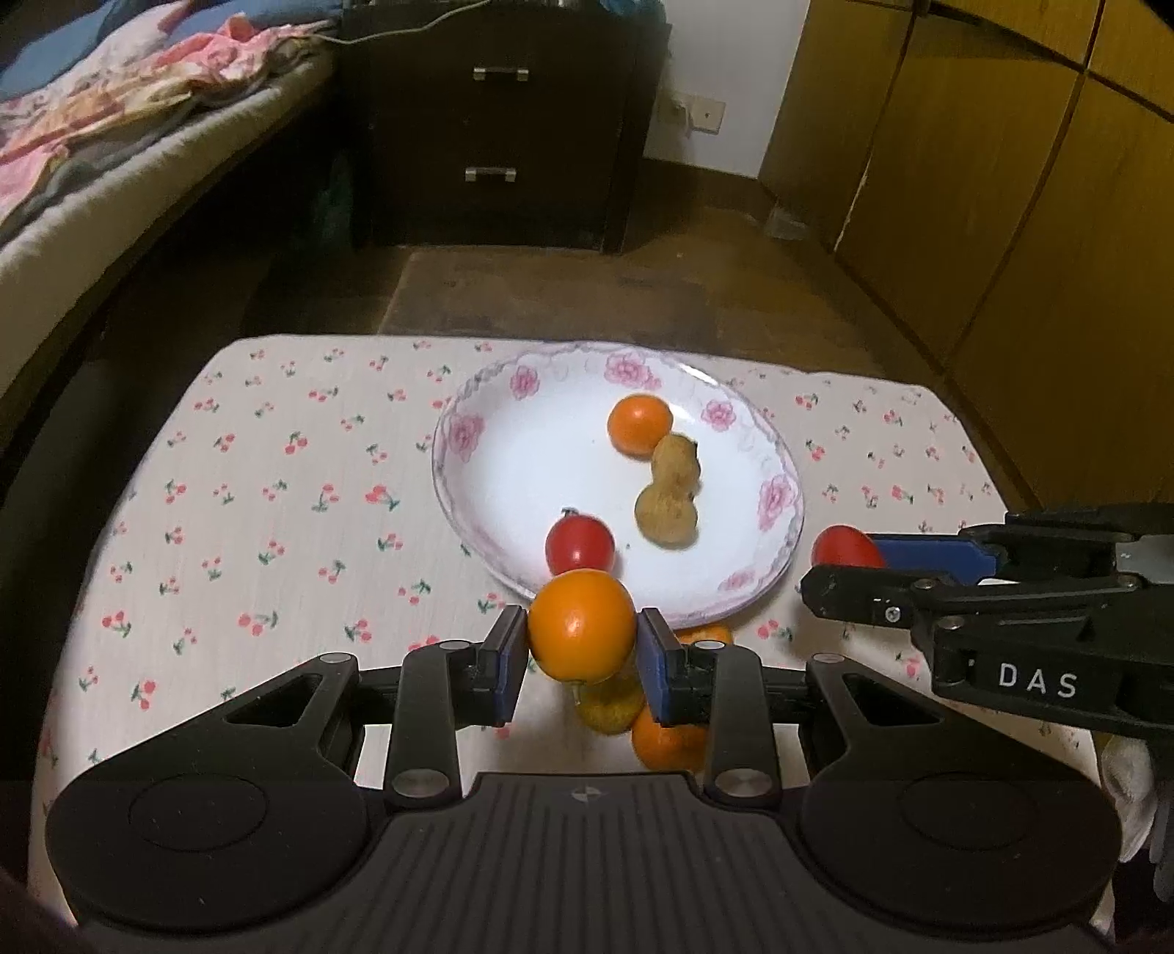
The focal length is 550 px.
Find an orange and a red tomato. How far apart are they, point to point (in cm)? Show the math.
Orange: at (585, 614), depth ≈ 14.1 cm
Red tomato: at (580, 541), depth ≈ 22.8 cm
Difference across the image ≈ 1.2 cm
Depth difference = 22.8 - 14.1 = 8.7 cm
Straight-line distance = √(difference across the image² + depth difference²) = √(1.2² + 8.7²) = 8.8 cm
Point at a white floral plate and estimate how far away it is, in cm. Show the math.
Location: (523, 448)
Edge pixels: (434, 443), (802, 515)
Span in the image = √((802 - 434)² + (515 - 443)²) = 375 px
Actual span ≈ 18.2 cm
Distance = focal length · actual span / span in the image = 550 · 18.2 / 375 = 26.7 cm
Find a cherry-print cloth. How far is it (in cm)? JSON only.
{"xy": [279, 528], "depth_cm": 24.2}
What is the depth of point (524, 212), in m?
0.938
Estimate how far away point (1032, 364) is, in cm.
58.5
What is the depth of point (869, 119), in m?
0.809
